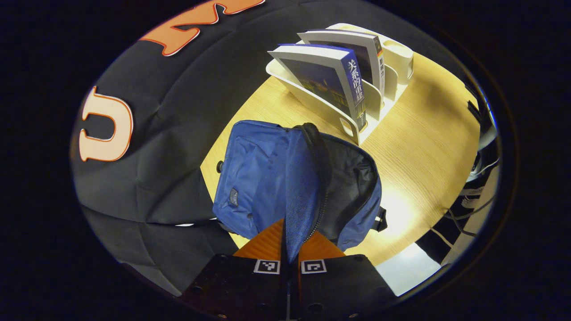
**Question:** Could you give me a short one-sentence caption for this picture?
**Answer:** A gripper reaches a blue backpack on a wooden table near some books in a pale rack.

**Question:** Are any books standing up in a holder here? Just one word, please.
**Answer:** Yes

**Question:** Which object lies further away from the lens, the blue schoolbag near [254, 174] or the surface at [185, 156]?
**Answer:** Between the blue schoolbag near [254, 174] and the surface at [185, 156], the object deeper in the scene is the surface at [185, 156].

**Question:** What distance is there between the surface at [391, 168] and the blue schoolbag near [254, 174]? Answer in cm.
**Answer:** A string stretched from the surface at [391, 168] to the blue schoolbag near [254, 174] would measure 34.6 cm.

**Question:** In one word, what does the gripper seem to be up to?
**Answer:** Opening

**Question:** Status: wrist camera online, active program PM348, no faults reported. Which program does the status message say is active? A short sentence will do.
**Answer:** The active program is PM348.

